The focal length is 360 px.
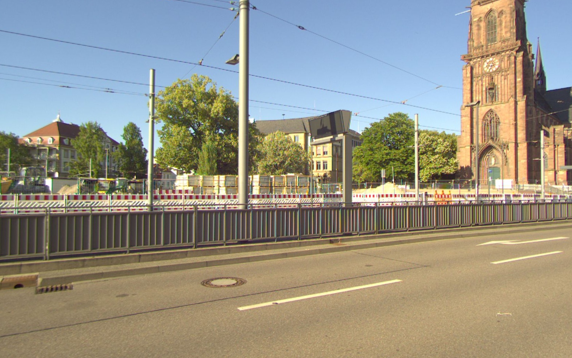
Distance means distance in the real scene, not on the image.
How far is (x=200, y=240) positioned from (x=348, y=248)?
3.88 meters

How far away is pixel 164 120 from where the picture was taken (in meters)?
59.0

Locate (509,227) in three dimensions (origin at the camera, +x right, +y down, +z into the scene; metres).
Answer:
(8.52, 1.80, 14.15)

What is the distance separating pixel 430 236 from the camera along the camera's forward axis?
37.8ft

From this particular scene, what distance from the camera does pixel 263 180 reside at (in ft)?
87.1

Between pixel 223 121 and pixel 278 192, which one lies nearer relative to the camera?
pixel 278 192

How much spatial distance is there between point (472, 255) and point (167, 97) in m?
59.4

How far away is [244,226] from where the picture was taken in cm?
870

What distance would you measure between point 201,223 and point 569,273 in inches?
284

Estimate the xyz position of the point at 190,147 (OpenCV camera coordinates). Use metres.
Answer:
(-15.95, -5.00, 59.13)

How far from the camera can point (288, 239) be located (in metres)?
9.41

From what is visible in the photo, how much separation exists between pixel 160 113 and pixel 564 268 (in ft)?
190

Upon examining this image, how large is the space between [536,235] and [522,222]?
154 inches

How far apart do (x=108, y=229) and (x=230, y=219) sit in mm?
2629

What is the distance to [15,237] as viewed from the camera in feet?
20.4

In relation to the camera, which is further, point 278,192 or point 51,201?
point 278,192

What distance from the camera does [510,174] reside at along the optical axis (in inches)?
3196

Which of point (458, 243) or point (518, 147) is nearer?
point (458, 243)

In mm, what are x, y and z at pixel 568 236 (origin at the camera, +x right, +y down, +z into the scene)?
(9255, 1794, 12198)

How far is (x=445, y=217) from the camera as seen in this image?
13.0m

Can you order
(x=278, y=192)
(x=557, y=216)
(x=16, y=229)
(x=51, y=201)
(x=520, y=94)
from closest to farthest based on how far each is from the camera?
(x=16, y=229) < (x=557, y=216) < (x=51, y=201) < (x=278, y=192) < (x=520, y=94)

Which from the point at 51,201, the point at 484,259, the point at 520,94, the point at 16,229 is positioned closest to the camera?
the point at 16,229

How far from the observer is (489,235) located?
12.4 m
